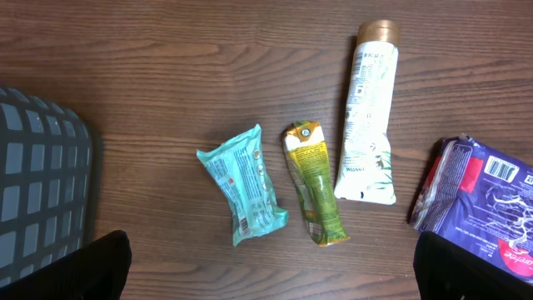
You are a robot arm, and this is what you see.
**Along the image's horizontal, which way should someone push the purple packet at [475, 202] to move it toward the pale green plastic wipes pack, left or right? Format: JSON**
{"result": "left"}

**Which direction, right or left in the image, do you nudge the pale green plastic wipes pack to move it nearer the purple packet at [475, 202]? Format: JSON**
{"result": "right"}

